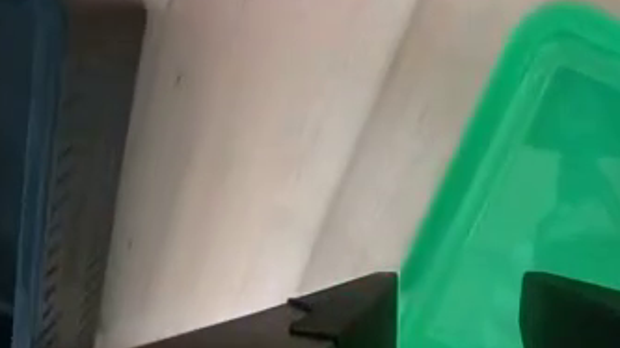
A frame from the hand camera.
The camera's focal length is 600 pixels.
Pixel column 593, row 80 appears at a camera distance of 0.136 m.
In camera coordinates, pixel column 414, row 201 has a depth of 0.161 m.
Comparing how far pixel column 155, row 324 and pixel column 339, row 138 are from the camera, the farther is pixel column 155, row 324.
